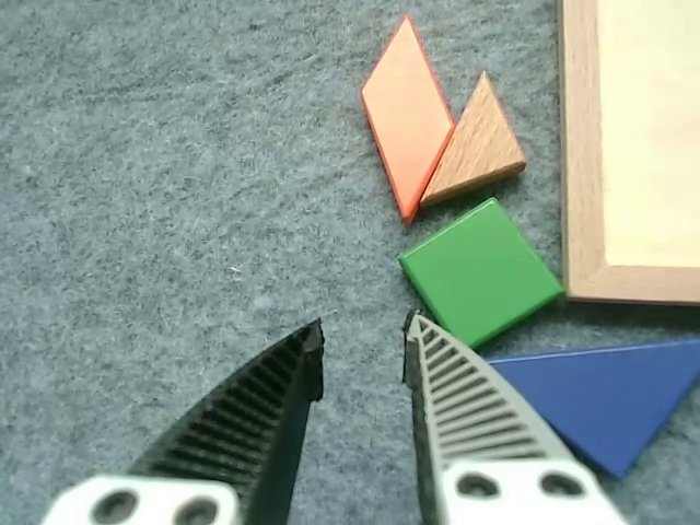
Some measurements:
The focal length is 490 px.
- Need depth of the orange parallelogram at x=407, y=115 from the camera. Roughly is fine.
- ~16 cm.
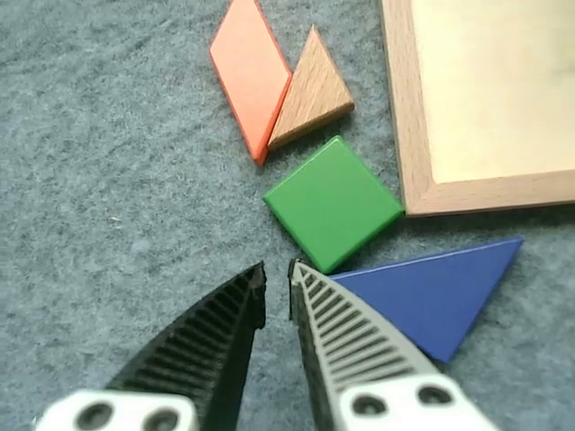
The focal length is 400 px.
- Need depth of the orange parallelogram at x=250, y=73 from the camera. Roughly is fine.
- ~15 cm.
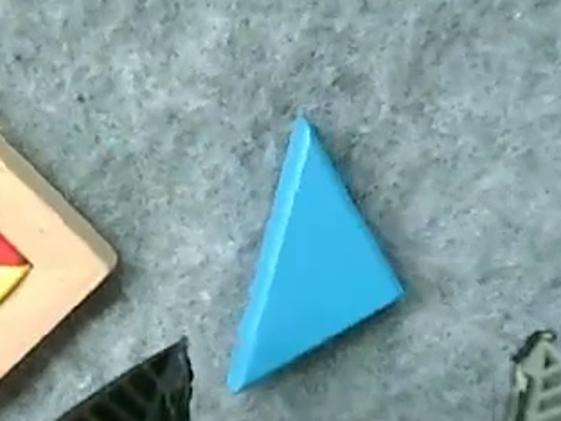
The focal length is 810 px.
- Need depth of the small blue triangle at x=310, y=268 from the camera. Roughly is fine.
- ~13 cm.
